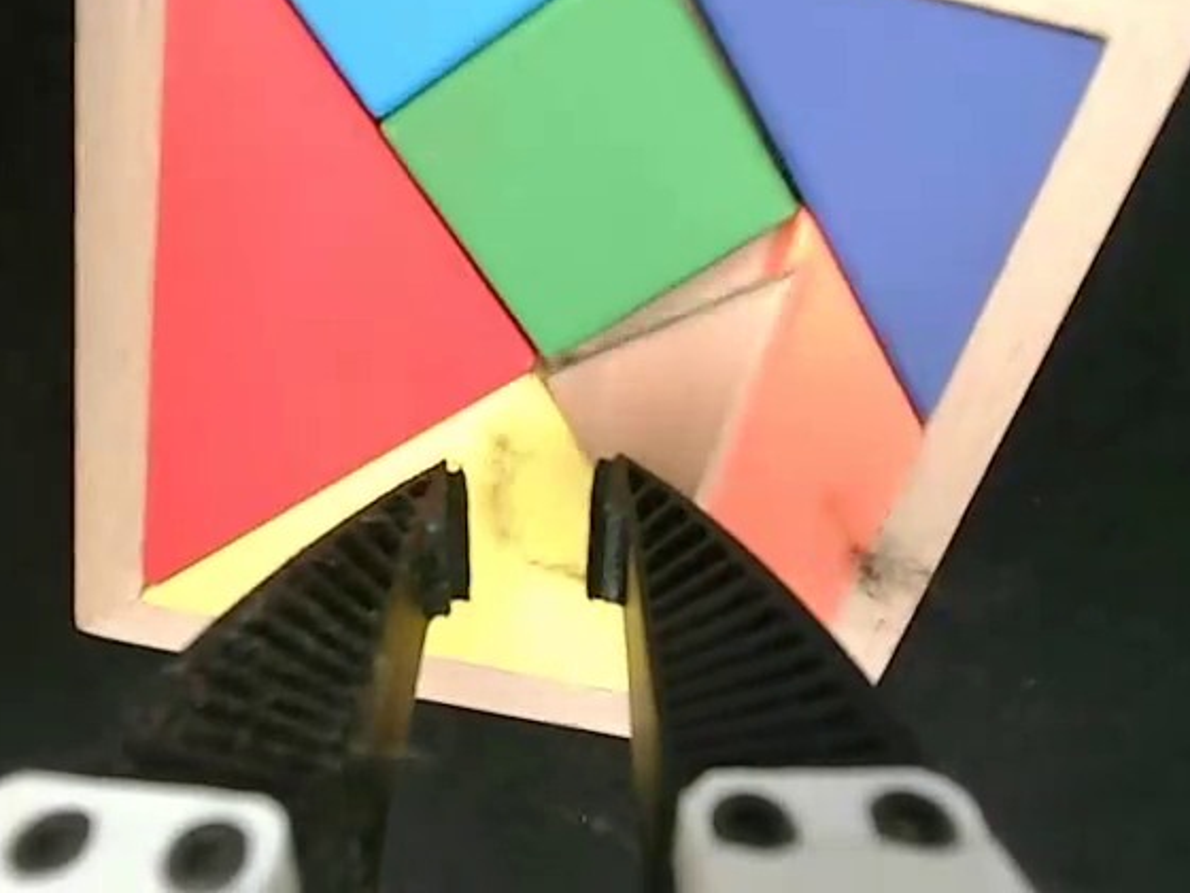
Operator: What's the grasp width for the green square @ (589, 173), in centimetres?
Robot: 3.9 centimetres.
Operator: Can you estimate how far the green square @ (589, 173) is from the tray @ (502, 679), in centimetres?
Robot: 8.6 centimetres.
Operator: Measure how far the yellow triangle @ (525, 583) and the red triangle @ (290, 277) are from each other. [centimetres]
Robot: 6.0 centimetres.
